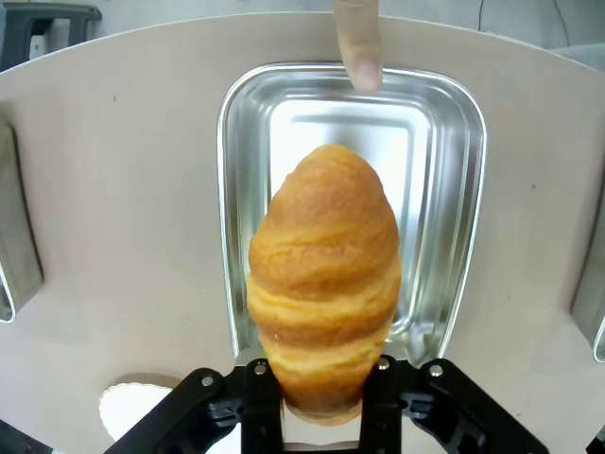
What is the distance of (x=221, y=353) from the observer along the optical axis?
0.27m

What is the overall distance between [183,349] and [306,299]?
0.23m

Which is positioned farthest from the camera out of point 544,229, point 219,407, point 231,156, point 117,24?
point 117,24

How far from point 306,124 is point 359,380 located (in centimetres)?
15.0

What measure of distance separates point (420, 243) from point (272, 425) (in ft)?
0.55

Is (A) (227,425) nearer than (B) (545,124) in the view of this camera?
Yes

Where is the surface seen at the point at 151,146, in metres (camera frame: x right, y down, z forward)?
(-0.103, -0.060, 0.211)

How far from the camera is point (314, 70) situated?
0.460 feet

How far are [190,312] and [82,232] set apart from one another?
0.11 meters

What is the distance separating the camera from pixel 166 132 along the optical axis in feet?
0.68

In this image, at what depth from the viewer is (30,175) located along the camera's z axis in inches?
8.89

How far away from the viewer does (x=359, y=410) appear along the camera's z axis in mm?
106

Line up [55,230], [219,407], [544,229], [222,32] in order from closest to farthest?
[219,407]
[222,32]
[544,229]
[55,230]

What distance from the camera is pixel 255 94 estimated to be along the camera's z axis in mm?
160

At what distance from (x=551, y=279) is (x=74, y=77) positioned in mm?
402

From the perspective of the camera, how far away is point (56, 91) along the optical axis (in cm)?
19.9

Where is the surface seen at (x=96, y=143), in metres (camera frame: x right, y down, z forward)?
(-0.151, -0.067, 0.213)

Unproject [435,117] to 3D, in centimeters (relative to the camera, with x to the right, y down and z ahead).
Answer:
(7.7, -6.8, 18.1)

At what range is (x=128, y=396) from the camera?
0.952 feet

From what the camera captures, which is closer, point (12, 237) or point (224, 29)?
point (224, 29)

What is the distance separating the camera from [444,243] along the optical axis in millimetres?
190

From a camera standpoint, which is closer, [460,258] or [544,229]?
[460,258]

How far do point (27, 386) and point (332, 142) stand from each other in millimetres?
527
